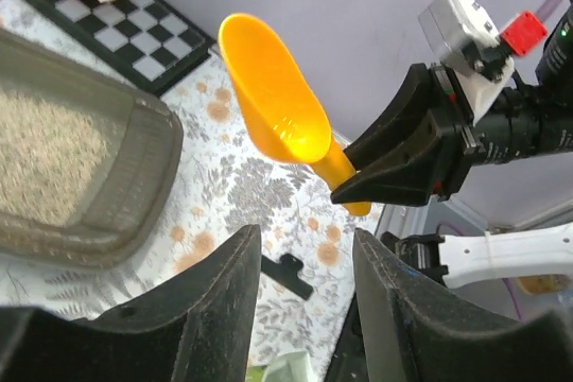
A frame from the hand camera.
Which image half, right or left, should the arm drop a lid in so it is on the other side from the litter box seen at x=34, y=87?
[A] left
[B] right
[B]
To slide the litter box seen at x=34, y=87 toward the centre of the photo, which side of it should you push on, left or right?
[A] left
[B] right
[A]
